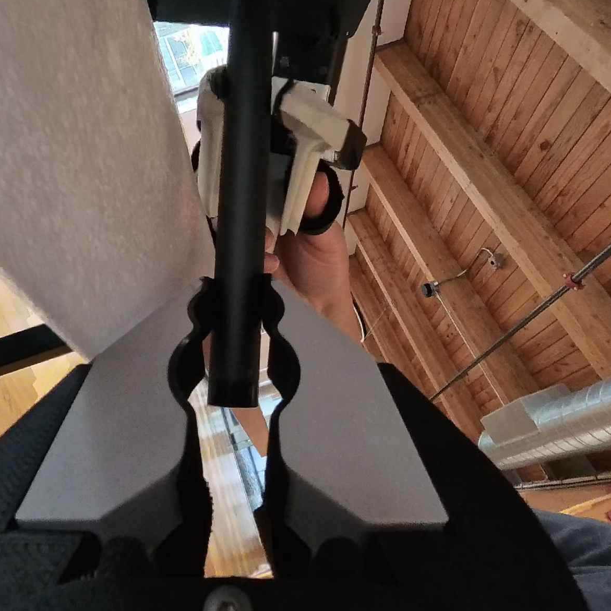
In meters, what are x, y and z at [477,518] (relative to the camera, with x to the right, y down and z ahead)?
(0.025, 0.032, 0.067)

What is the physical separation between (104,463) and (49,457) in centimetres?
1.0

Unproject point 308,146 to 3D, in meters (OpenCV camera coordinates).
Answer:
(-0.001, -0.068, 0.185)

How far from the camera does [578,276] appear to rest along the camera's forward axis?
250.9 centimetres

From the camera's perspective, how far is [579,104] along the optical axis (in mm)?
2856

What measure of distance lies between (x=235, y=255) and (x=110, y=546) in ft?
0.300

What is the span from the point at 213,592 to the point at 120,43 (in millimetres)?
120

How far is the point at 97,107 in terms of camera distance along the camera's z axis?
95 millimetres

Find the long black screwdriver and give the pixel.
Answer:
(241, 165)

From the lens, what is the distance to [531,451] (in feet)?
10.617

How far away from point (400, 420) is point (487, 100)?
4035 millimetres

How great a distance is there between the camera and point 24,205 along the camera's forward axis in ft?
0.255

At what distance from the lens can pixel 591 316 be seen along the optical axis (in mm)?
3030

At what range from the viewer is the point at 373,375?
0.094 m

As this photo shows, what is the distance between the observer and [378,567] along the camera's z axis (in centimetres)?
6.2

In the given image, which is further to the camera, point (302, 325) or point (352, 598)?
point (302, 325)
